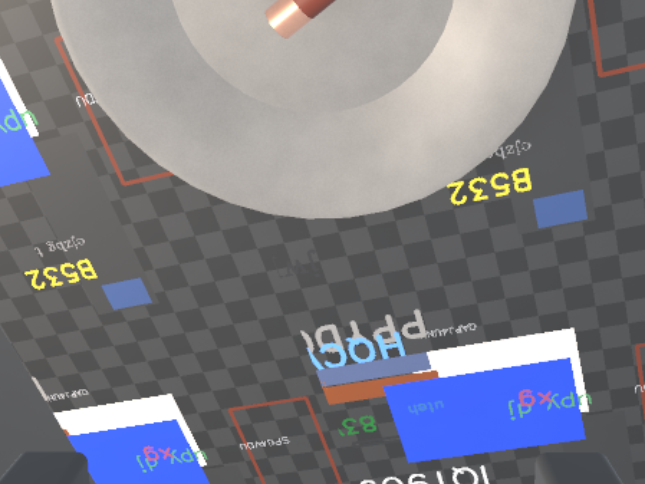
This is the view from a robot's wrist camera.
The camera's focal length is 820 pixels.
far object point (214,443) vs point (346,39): Point (214,443).
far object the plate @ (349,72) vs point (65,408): Point (65,408).
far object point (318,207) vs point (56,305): Point (56,305).
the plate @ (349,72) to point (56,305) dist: 0.203 m.
